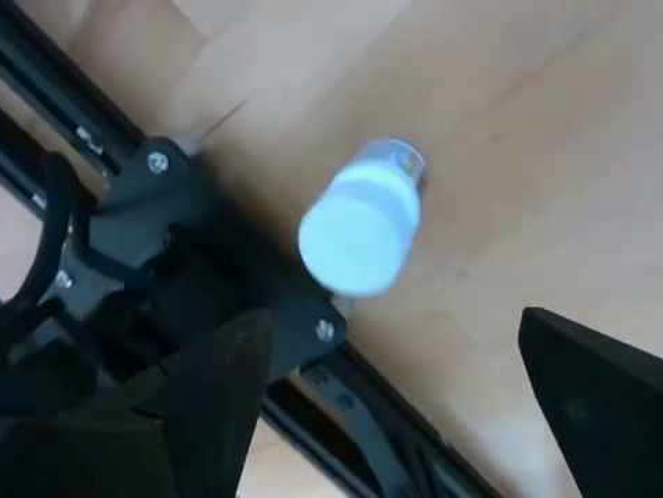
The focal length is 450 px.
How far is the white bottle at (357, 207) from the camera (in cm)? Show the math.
True span ≈ 3.1 cm
Edge pixels: (329, 187), (409, 246)
Span in the image = √((409 - 329)² + (246 - 187)²) = 99 px
Distance from the camera = focal length × true span / span in the image = 450 × 3.1 / 99 = 14.1 cm
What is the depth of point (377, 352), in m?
0.257
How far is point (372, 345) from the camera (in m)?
0.256
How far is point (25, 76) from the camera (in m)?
0.204
